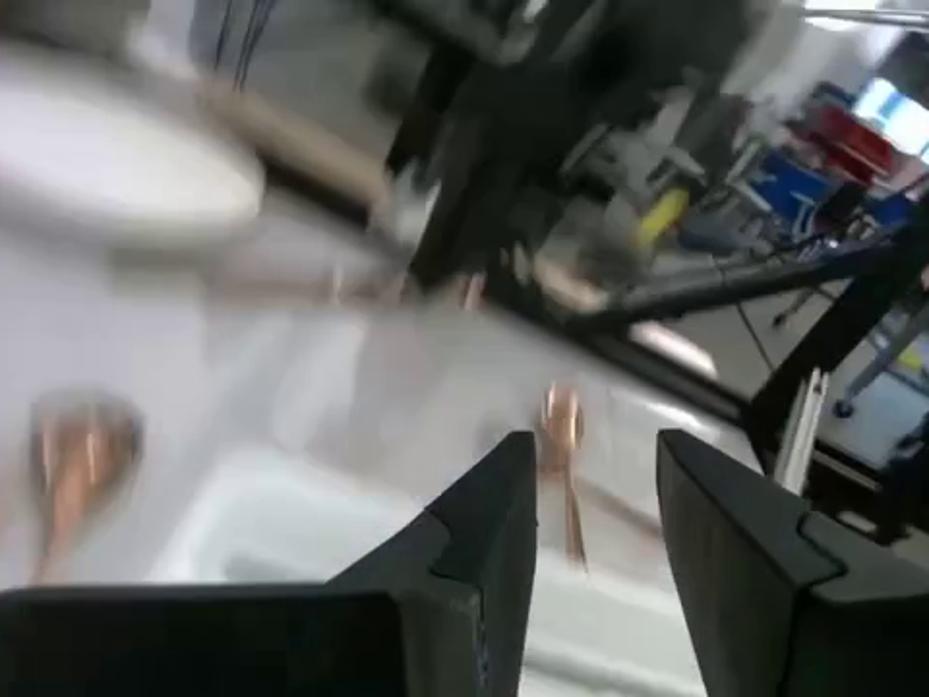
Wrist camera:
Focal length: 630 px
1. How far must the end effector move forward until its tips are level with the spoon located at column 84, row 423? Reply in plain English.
Looks like 16.5 cm.
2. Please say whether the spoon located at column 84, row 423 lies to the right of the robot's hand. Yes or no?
no
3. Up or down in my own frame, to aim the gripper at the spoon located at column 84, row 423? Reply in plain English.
The gripper should go down.
